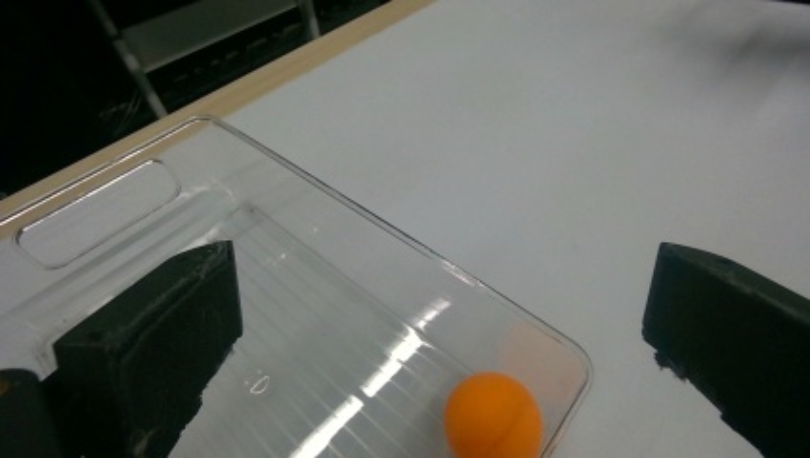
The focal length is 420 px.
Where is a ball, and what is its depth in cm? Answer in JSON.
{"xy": [495, 418], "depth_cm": 16.2}
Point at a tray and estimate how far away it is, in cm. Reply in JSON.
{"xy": [316, 214], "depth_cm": 30.7}
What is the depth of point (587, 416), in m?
0.198
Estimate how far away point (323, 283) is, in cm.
26.3
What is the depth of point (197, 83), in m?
1.999
